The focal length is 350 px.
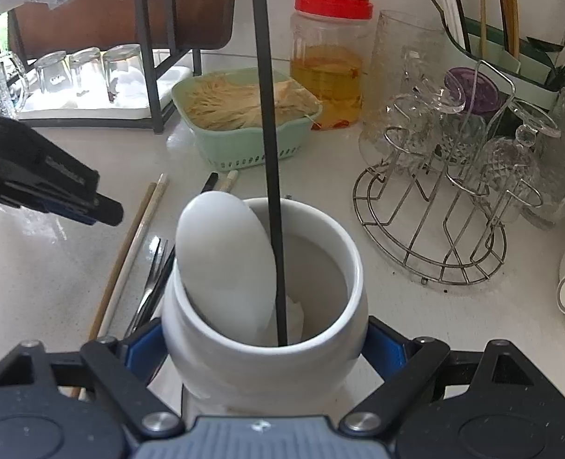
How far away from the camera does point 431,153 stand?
0.301m

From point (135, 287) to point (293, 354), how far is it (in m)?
0.201

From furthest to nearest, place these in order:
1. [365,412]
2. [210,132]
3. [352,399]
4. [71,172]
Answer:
1. [210,132]
2. [352,399]
3. [71,172]
4. [365,412]

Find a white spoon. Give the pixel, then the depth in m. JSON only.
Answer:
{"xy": [227, 258], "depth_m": 0.092}

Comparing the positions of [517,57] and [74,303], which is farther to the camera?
[517,57]

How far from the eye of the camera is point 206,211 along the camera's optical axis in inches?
3.62

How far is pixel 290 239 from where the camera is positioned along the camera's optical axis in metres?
0.132

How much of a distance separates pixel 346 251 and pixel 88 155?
365 millimetres

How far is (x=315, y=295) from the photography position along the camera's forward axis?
0.139 m

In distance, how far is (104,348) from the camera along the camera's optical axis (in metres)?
0.077

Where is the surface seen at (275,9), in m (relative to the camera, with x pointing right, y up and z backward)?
(-0.005, 0.305, -0.408)

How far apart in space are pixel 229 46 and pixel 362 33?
0.715ft

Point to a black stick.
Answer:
[270, 161]

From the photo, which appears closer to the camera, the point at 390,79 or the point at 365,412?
the point at 365,412

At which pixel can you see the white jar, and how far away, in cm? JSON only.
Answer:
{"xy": [262, 324], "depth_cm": 10.0}

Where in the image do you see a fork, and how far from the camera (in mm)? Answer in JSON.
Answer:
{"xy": [152, 277], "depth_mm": 254}

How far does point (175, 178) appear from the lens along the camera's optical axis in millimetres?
336

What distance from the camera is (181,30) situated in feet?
1.223

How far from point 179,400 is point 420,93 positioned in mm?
299

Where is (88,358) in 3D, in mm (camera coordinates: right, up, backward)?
(-47, -32, -70)

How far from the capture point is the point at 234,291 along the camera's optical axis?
9.5 cm
